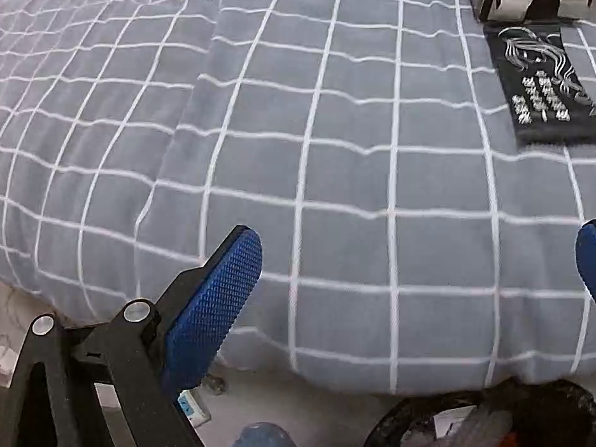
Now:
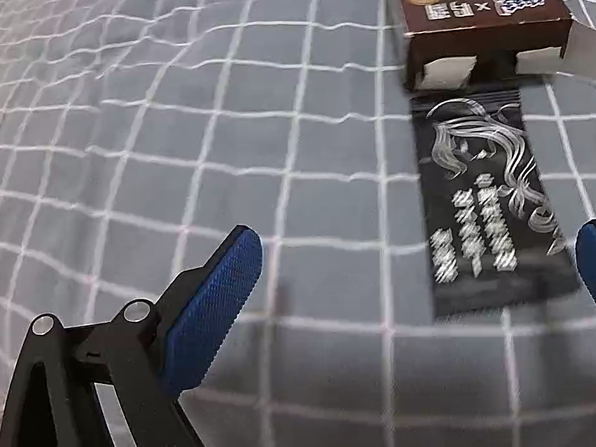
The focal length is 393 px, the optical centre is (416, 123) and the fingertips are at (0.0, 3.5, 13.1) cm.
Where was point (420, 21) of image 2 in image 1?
out of view
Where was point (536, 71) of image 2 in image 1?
[571, 15]
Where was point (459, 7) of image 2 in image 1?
out of view
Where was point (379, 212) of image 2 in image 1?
[470, 88]
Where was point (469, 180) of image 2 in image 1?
[531, 73]
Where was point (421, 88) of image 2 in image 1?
[492, 18]
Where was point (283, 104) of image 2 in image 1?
[388, 21]
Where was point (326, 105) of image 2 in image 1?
[420, 26]
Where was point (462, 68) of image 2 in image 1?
[523, 3]
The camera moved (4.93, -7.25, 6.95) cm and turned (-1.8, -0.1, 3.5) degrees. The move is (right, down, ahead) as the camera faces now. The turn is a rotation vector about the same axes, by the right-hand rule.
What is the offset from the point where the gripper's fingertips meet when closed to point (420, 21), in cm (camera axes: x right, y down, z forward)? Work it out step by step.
Match in image 1: out of view, so can't triangulate
Estimated depth ≈ 18.7 cm
Right of the camera = (x - centre x) × depth / focal length = (420 - 416) × 18.7 / 393 = 0.2 cm
Down from the camera = (y - centre y) × depth / focal length = (21 - 123) × 18.7 / 393 = -4.9 cm
Offset = (right, down, depth) - fingertips = (0.2, -4.9, 18.7) - (0.0, 3.5, 13.1) = (0.2, -8.4, 5.6) cm
If I closed now, would that point be between the fingertips? no
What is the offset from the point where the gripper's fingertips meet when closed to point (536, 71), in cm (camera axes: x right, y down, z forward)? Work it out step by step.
Match in image 1: (571, 15)
Lens distortion: too large to triangulate
Estimated depth ≈ 21.0 cm
Right of the camera ≈ 6.7 cm
Down from the camera ≈ -2.9 cm
Offset = (right, down, depth) - fingertips = (6.7, -2.9, 21.0) - (0.0, 3.5, 13.1) = (6.7, -6.4, 7.9) cm
If I closed now, would that point be between the fingertips? no
